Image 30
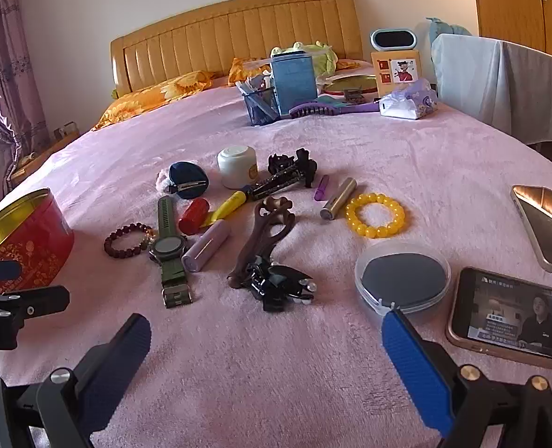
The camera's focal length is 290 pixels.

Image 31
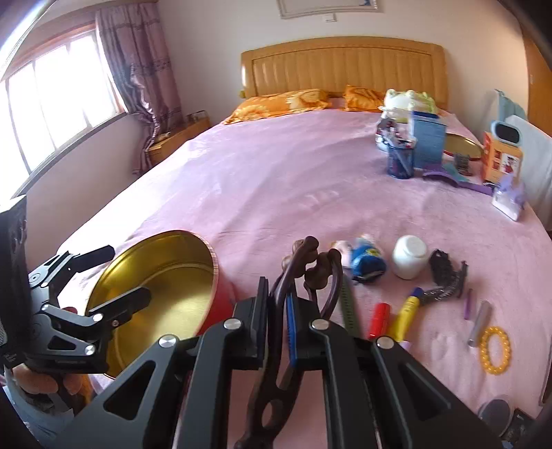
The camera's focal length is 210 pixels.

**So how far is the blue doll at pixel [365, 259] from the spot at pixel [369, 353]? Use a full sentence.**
From the blue doll at pixel [365, 259] to the spot at pixel [369, 353] it is 228 millimeters.

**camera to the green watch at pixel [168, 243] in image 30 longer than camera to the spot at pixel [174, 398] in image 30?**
Yes

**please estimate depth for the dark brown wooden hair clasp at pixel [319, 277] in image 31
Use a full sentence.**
The estimated depth of the dark brown wooden hair clasp at pixel [319, 277] in image 31 from the camera is 149 millimeters.

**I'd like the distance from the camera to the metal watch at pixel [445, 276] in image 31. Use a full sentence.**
The scene depth at the metal watch at pixel [445, 276] in image 31 is 257 millimeters.

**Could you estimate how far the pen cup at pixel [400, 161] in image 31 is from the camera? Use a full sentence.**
The camera is separated from the pen cup at pixel [400, 161] in image 31 by 507 millimeters.

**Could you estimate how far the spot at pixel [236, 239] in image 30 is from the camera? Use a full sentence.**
The distance from the camera to the spot at pixel [236, 239] in image 30 is 316 millimeters.

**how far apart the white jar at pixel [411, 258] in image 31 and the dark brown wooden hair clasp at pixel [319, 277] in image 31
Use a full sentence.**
Measured in 3D, the distance from the white jar at pixel [411, 258] in image 31 to the dark brown wooden hair clasp at pixel [319, 277] in image 31 is 211 millimeters.

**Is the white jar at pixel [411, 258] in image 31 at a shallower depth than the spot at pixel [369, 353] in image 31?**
No

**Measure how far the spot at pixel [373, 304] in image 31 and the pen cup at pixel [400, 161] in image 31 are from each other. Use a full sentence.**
Taking depth into account, the spot at pixel [373, 304] in image 31 and the pen cup at pixel [400, 161] in image 31 are 436 millimeters apart.

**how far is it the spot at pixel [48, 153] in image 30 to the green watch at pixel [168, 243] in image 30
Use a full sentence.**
The direct distance between the spot at pixel [48, 153] in image 30 and the green watch at pixel [168, 243] in image 30 works out to 2216 millimeters.

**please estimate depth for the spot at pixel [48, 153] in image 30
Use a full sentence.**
Measured from the camera, the spot at pixel [48, 153] in image 30 is 1666 millimeters away.

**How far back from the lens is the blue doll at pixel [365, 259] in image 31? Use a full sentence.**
The distance between the lens and the blue doll at pixel [365, 259] in image 31 is 274 millimeters.

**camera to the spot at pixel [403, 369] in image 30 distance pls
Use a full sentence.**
Seen from the camera, the spot at pixel [403, 369] in image 30 lies at a depth of 86 millimeters.

